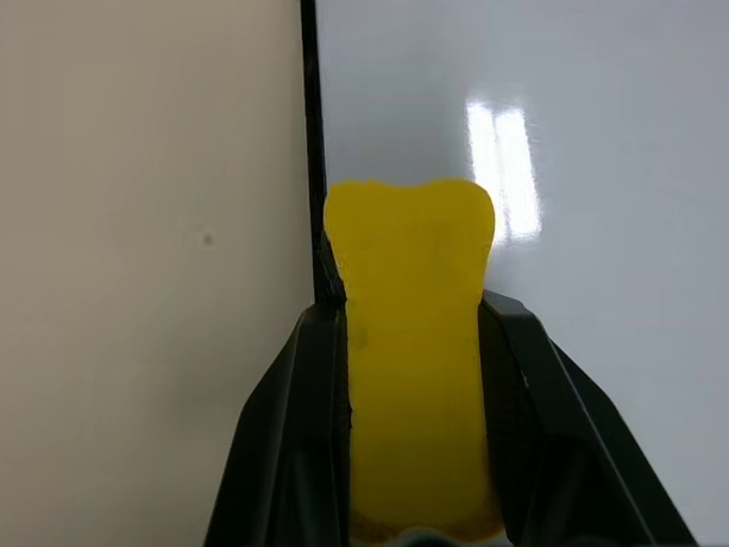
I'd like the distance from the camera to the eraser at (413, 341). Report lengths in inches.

approximately 3.2 inches

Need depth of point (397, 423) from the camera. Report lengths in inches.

approximately 3.0 inches

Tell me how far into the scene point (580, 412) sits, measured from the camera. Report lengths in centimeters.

approximately 6.3 centimeters

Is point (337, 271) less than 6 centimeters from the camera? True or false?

false

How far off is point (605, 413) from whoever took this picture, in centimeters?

approximately 6.4 centimeters

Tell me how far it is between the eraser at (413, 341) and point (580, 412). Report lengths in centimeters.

approximately 2.9 centimeters

